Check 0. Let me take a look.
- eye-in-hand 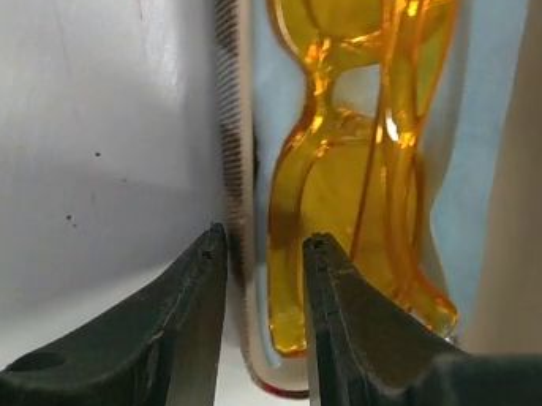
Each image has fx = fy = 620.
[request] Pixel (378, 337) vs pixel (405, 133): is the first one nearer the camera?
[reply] yep
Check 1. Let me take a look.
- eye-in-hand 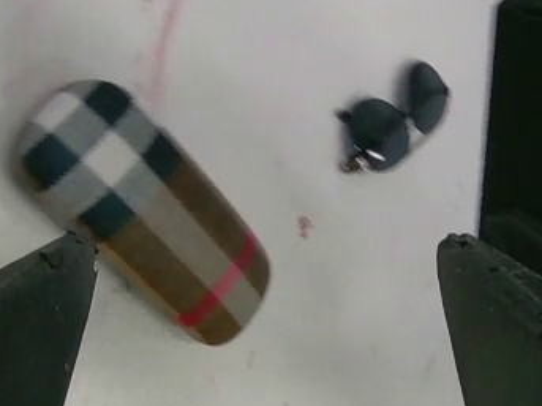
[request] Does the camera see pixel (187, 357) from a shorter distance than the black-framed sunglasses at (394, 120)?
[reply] yep
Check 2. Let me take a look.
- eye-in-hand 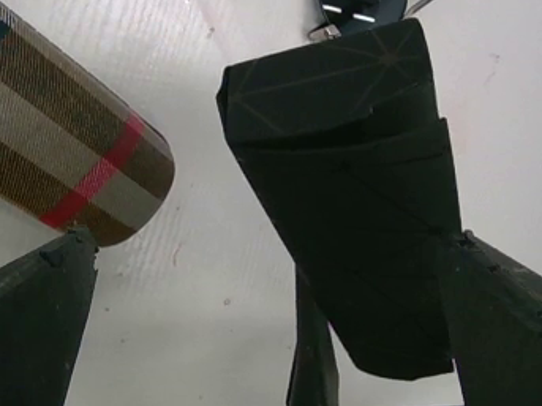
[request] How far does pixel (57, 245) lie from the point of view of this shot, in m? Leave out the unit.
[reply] 0.133
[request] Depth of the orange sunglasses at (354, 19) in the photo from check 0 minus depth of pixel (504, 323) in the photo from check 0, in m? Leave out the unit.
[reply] -0.027
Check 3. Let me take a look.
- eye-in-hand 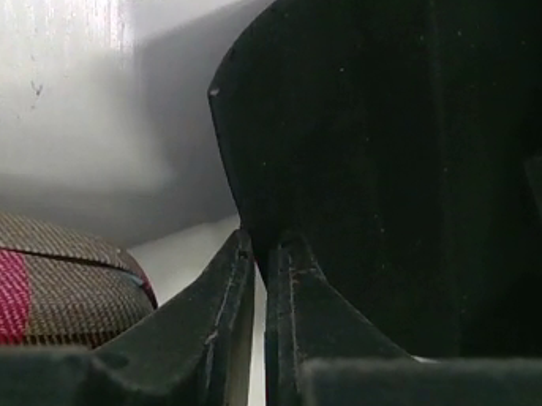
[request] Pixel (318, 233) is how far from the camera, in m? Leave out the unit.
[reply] 0.162
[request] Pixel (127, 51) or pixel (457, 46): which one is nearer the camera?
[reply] pixel (127, 51)
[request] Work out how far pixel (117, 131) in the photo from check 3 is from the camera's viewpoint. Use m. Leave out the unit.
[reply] 0.134
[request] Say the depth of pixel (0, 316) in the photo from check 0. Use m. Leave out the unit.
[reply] 0.137
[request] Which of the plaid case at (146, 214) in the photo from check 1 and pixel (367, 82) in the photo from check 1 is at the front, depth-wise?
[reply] plaid case at (146, 214) in the photo from check 1
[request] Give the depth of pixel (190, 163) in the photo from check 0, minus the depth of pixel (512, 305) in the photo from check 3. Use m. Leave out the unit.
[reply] -0.059
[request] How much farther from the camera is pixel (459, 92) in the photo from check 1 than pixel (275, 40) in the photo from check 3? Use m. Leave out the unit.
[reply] 0.439
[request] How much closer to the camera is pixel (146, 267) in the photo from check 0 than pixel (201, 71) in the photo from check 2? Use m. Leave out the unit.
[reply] 0.172
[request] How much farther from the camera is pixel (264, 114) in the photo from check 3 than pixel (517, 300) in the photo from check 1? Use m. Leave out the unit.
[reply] 0.040
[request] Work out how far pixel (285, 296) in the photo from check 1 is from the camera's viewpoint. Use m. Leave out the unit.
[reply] 0.404
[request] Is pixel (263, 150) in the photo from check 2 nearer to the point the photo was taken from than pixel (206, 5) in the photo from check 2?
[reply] yep
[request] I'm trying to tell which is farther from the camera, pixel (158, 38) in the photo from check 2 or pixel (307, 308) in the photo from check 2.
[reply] pixel (158, 38) in the photo from check 2
